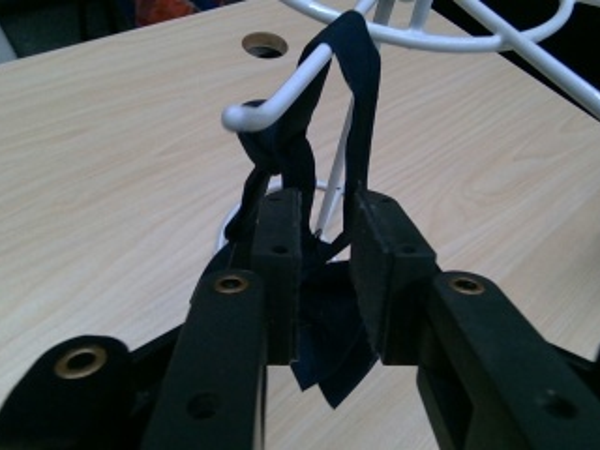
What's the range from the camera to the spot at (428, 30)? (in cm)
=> The spot at (428, 30) sits 50 cm from the camera.
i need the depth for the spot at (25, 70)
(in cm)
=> Relative to the camera, the spot at (25, 70) sits at a depth of 36 cm.
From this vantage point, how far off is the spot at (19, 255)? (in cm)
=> The photo places the spot at (19, 255) at a depth of 26 cm.
